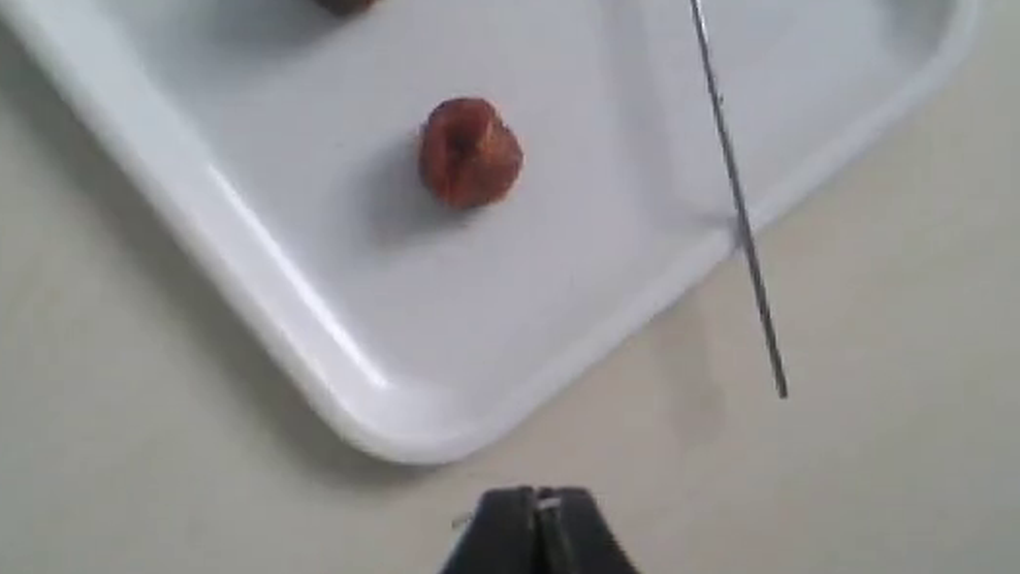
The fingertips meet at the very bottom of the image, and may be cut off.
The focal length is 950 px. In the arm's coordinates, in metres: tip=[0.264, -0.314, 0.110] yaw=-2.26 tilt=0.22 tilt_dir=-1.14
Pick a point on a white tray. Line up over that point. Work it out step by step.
White tray: at (260, 117)
Going straight down, the gripper lands at: (484, 356)
Gap right in the image: about -0.053 m
Gap up in the image: about 0.059 m
Image right, in the arm's axes = (cos(yaw), sin(yaw)) = (cos(-2.26), sin(-2.26)) = (-0.636, -0.772)
Image up, in the arm's axes = (-sin(yaw), cos(yaw)) = (0.772, -0.636)
Move = gap right * image right + gap up * image up = -0.053 * (-0.636, -0.772) + 0.059 * (0.772, -0.636) = (0.079, 0.003) m
New position = tip + move = (0.264, -0.314) + (0.079, 0.003) = (0.343, -0.311) m
Distance to move = sqrt(0.079^2 + 0.003^2) = 0.079 m
Lined up before the move (within 0.02 m)? 0.079 >= 0.02, so no
